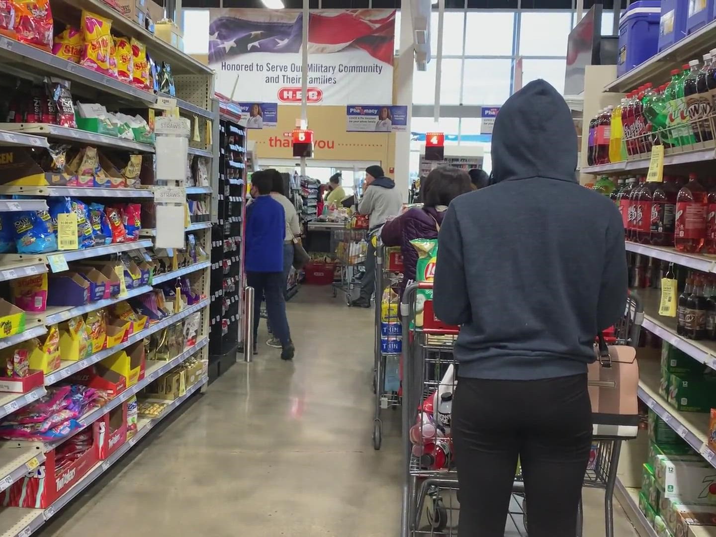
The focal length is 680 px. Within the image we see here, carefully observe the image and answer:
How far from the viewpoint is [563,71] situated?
54.2 feet

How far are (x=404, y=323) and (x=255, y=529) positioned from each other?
1.34m

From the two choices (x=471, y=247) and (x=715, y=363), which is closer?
(x=471, y=247)

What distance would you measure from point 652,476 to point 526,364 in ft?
5.84

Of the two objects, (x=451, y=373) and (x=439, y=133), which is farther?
(x=439, y=133)

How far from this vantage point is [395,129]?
14.0 m

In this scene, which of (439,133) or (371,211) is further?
(439,133)

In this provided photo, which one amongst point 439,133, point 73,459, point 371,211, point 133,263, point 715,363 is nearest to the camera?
point 715,363

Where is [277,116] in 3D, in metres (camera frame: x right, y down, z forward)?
(-1.76, -3.31, 14.72)

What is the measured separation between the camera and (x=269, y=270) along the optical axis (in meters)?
6.38

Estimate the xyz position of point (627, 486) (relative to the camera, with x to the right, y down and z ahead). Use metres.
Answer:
(1.43, 1.16, 3.69)

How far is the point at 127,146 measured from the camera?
3.70 metres

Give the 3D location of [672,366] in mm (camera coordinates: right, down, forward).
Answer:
(1431, 448, 3180)

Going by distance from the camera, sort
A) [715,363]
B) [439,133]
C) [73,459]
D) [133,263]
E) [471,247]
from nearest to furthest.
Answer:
[471,247] < [715,363] < [73,459] < [133,263] < [439,133]

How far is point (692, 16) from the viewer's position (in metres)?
3.13

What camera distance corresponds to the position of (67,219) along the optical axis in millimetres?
3050

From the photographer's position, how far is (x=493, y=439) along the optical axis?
196cm

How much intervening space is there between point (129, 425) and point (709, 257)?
3.11 metres

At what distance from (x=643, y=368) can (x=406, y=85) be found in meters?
11.7

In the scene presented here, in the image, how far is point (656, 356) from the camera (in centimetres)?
404

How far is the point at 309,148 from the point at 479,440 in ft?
36.0

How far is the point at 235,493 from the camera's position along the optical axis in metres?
3.62

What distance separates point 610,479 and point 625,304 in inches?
32.1
